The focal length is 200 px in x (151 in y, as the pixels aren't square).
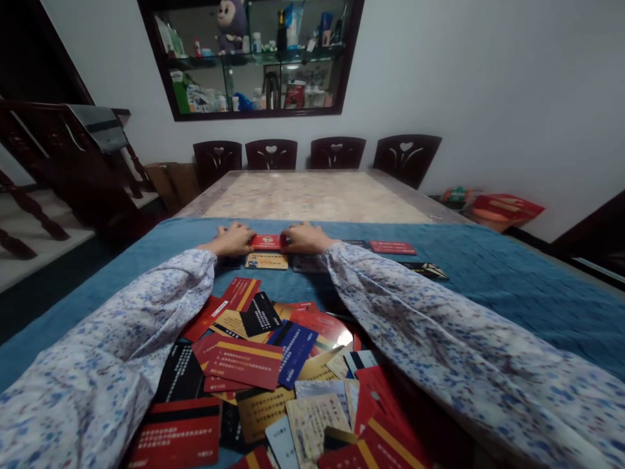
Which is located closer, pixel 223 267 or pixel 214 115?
pixel 223 267

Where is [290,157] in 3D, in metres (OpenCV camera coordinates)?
(-0.184, -0.823, 1.672)

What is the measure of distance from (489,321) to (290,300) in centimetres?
22.5

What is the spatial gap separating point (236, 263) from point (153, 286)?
0.673 ft

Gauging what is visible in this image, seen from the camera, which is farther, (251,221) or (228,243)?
(251,221)

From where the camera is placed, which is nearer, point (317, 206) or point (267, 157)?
point (317, 206)

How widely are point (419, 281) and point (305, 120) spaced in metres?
1.86

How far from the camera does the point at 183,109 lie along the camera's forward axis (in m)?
1.39

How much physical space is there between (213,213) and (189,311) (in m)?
0.48

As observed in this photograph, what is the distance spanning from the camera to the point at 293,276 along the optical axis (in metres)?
0.40

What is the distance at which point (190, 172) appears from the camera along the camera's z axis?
1.66 meters

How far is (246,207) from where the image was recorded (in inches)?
27.60

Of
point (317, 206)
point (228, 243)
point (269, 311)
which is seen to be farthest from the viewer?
point (317, 206)

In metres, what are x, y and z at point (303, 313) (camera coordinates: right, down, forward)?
(-0.015, 0.160, 0.315)

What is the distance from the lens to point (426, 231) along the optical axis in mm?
641

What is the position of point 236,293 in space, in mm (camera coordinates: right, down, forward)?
(-130, 137, 335)

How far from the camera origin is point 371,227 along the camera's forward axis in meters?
0.64

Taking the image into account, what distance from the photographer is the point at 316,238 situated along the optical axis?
38.0 cm

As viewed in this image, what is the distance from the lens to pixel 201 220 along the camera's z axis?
0.56 m

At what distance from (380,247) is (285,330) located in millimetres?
335

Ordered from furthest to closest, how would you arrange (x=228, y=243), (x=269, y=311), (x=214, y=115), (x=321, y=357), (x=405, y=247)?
(x=214, y=115), (x=405, y=247), (x=228, y=243), (x=269, y=311), (x=321, y=357)

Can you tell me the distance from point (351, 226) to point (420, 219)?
0.23 metres

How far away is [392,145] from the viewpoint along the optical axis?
5.782 ft
